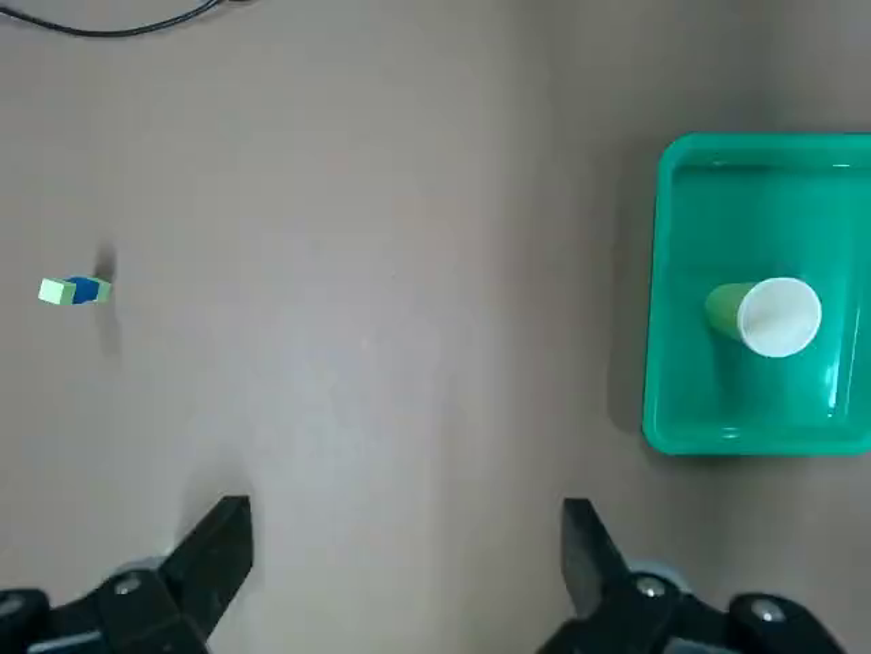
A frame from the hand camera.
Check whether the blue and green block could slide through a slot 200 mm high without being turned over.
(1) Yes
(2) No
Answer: 1
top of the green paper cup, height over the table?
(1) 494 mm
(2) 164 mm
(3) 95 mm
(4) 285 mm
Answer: 3
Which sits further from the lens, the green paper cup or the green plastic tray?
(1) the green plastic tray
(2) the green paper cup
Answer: 1
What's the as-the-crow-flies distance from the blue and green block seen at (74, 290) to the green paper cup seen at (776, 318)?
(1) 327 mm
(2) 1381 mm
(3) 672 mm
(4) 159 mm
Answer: 3
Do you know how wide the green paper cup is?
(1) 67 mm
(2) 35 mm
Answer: 1
